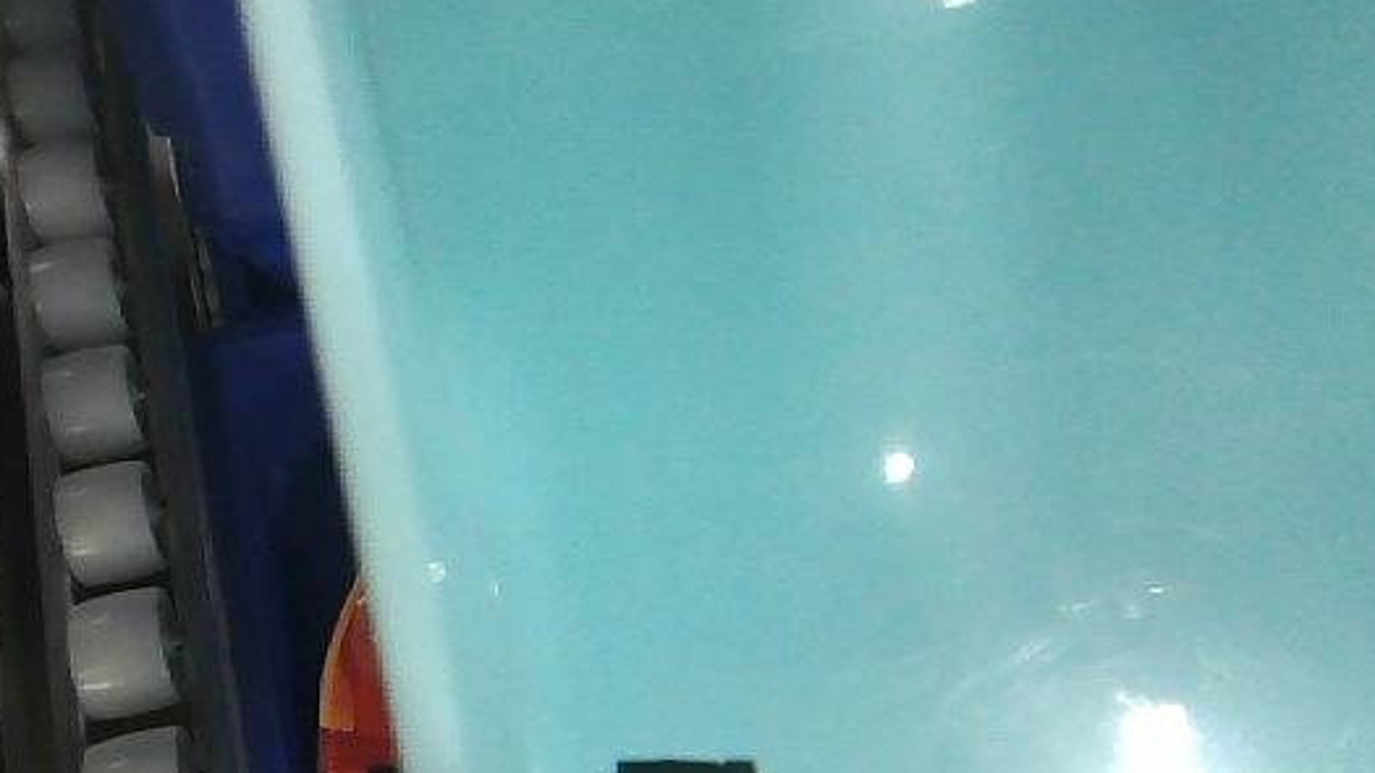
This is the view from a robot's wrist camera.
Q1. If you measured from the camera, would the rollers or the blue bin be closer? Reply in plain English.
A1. I'd say the blue bin.

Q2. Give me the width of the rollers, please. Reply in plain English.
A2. My estimate is 2.5cm.

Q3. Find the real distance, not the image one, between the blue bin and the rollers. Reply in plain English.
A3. It comes to 21.3cm.

